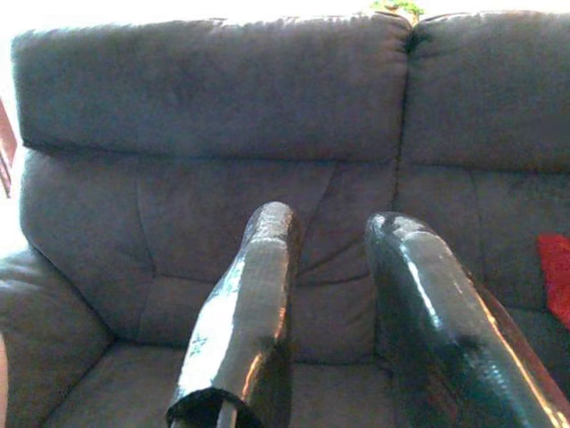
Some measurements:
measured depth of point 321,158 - 510 millimeters
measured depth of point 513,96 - 444 millimeters
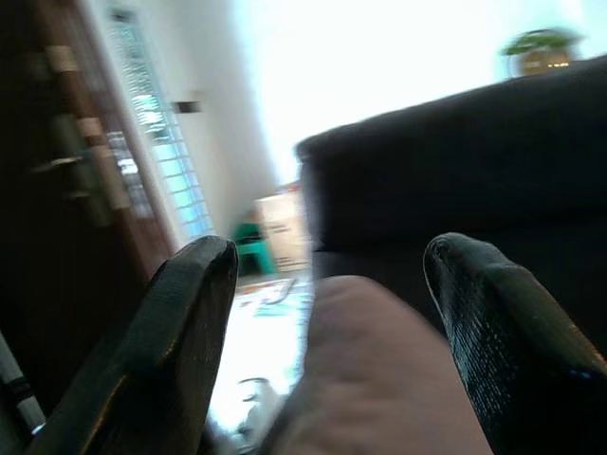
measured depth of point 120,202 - 906 millimeters
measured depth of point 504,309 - 65 millimeters
